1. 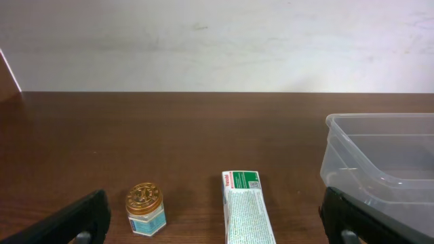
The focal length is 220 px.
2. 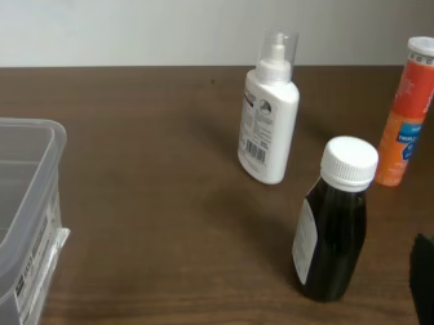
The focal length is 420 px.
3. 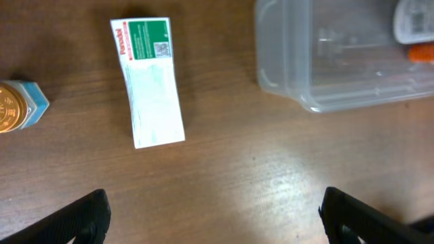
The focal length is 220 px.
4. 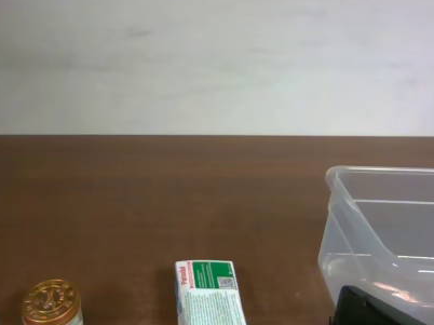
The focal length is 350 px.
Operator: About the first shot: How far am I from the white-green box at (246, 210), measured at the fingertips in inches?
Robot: 7 in
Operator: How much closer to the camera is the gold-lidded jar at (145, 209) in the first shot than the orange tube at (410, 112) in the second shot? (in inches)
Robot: 5 in
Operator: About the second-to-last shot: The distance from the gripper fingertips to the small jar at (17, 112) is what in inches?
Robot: 7 in
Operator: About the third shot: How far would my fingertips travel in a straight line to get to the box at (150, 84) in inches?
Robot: 6 in
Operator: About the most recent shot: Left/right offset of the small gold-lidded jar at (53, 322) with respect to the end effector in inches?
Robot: 3 in left
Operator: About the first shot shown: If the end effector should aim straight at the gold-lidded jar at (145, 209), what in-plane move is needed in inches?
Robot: 3 in left and 5 in down
